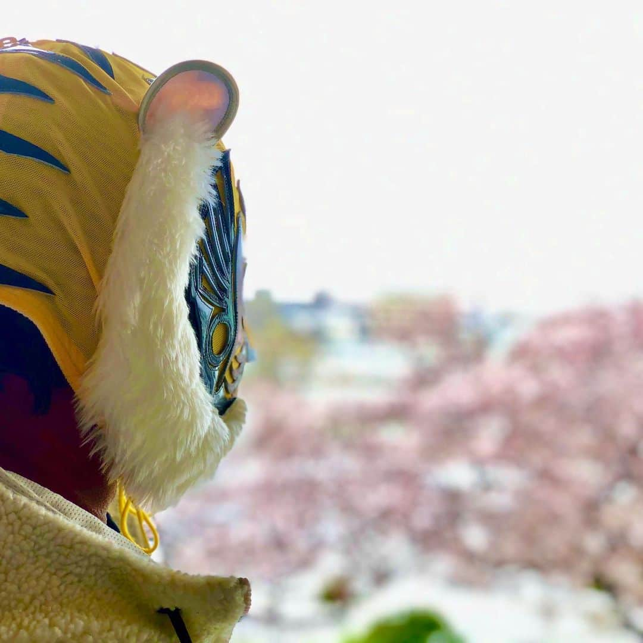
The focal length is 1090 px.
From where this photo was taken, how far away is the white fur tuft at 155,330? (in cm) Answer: 64.2 centimeters
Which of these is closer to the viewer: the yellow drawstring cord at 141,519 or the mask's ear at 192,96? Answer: the mask's ear
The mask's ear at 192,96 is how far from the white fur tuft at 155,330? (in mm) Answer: 146 millimeters
